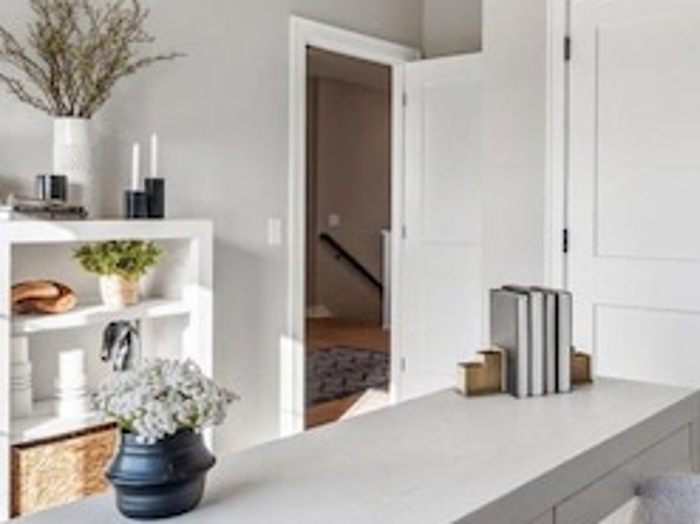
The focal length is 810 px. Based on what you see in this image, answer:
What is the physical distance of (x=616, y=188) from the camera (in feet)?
9.42

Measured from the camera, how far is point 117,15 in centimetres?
323

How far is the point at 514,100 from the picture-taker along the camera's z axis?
322 centimetres

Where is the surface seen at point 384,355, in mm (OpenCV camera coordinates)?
(312, 731, 6509)

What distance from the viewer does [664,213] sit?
2731 millimetres

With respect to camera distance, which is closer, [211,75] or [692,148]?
[692,148]

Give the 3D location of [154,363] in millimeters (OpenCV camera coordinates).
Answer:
(-266, 144, 1242)

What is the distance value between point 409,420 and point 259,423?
2.19 meters

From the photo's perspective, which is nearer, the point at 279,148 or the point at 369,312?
the point at 279,148

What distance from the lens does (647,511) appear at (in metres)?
1.55

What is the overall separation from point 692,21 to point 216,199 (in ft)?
6.70

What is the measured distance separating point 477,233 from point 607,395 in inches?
86.9

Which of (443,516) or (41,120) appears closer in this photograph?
(443,516)

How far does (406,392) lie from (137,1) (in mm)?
2262

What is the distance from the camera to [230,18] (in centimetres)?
359

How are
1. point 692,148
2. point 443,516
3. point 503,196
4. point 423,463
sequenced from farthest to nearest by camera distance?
point 503,196, point 692,148, point 423,463, point 443,516

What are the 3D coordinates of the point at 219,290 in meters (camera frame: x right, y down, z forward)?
(-0.52, 0.11, 3.60)

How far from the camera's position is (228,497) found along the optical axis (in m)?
1.31

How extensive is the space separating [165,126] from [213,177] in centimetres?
29

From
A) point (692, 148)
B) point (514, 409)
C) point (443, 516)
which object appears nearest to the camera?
point (443, 516)

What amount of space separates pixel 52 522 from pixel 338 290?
7.53 metres

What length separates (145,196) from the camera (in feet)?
10.3

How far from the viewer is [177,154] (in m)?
3.44
